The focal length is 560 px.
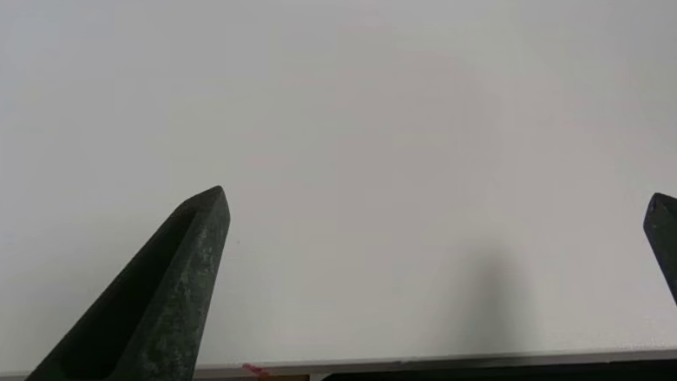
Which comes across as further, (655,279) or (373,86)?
(373,86)

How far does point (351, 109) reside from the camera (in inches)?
7.35

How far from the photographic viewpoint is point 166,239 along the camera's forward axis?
4.10 inches

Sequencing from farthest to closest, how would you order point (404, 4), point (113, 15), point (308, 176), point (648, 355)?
point (113, 15) → point (404, 4) → point (308, 176) → point (648, 355)

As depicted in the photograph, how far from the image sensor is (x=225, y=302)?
16.6cm

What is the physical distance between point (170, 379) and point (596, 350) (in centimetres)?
11.2

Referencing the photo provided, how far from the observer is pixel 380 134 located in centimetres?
18.1

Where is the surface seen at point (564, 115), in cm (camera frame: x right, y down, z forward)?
(7.2, -2.4, 17.2)

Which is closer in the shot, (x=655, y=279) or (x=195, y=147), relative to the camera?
(x=655, y=279)

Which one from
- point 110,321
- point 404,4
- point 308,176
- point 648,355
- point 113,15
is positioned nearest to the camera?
point 110,321

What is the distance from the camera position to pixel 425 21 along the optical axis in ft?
0.647

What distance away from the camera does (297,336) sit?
0.158 meters

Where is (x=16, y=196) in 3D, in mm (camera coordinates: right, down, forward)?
(-106, 2, 196)

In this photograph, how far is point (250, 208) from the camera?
17.8 cm

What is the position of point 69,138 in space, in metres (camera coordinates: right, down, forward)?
(-0.092, -0.017, 0.203)

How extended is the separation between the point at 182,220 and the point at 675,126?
14.7 cm

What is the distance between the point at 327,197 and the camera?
0.573ft

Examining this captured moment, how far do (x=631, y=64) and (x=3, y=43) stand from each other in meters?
0.227

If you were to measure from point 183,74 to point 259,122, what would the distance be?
0.036m

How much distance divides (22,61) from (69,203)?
6.7cm

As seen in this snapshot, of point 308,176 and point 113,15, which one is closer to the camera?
point 308,176

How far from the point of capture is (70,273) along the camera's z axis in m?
0.180
